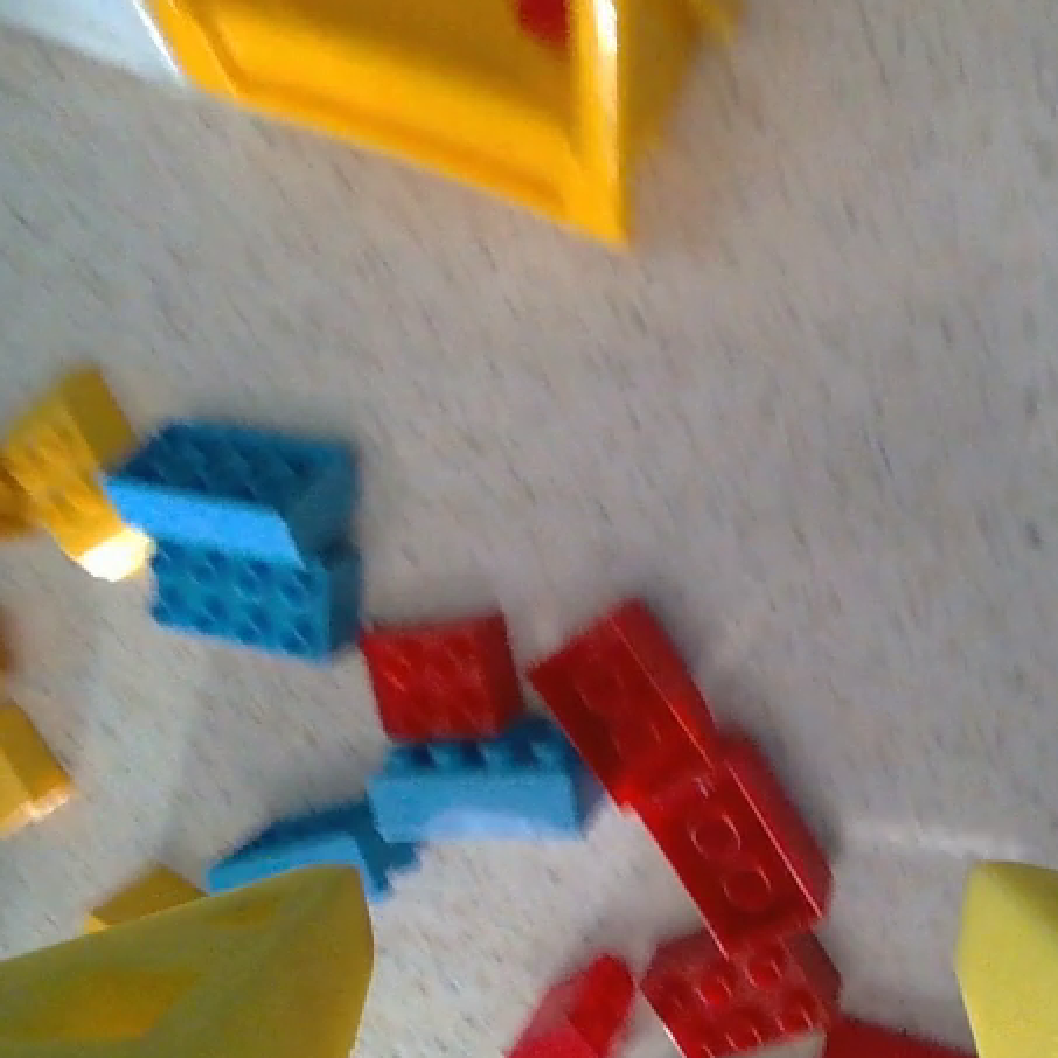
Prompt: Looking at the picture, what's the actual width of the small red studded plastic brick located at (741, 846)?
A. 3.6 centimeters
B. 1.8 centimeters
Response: A

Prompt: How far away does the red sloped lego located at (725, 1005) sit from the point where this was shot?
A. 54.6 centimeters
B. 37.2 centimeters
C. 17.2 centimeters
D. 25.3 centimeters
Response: D

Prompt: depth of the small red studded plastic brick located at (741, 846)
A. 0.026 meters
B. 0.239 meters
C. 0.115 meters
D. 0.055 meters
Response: B

